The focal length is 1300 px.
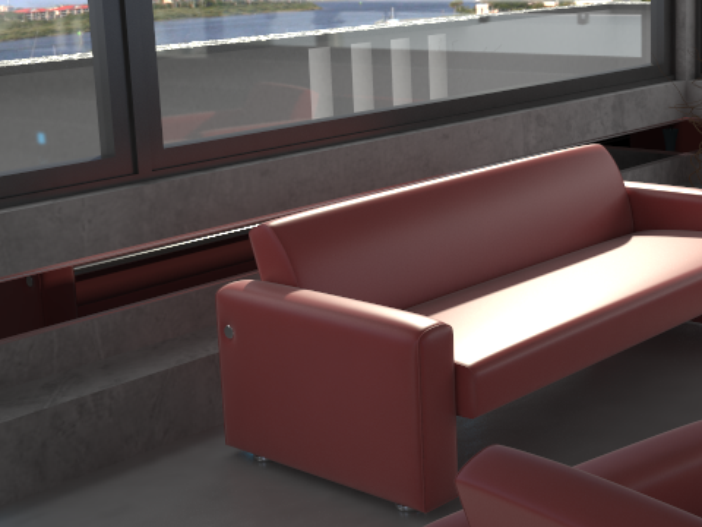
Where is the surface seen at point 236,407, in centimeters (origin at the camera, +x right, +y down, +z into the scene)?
(-42, 54, 490)

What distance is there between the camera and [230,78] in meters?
5.75

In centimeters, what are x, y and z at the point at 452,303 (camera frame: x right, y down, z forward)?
(40, 16, 508)

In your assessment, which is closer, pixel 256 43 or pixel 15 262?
pixel 15 262

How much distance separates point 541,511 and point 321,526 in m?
2.06

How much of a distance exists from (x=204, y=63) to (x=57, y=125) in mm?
766

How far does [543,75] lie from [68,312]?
3390 millimetres

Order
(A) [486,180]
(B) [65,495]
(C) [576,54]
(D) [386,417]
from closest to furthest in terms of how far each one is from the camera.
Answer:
(D) [386,417] < (B) [65,495] < (A) [486,180] < (C) [576,54]

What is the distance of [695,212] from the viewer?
609 cm

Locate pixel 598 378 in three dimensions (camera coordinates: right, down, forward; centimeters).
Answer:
(108, 50, 564)

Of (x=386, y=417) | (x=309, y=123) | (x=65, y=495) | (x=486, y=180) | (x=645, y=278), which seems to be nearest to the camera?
(x=386, y=417)

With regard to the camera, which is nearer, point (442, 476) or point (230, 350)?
point (442, 476)

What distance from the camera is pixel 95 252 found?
5.20m

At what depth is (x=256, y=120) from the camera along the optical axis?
19.3ft

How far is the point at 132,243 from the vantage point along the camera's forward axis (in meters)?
5.31

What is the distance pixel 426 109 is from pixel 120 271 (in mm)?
2035

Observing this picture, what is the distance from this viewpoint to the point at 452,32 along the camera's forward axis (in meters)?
6.77

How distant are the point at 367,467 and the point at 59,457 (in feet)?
3.87

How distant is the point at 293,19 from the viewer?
5963mm

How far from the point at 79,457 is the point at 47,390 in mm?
284

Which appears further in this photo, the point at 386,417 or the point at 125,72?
the point at 125,72

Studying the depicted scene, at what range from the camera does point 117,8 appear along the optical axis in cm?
522

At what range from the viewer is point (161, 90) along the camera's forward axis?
550 cm
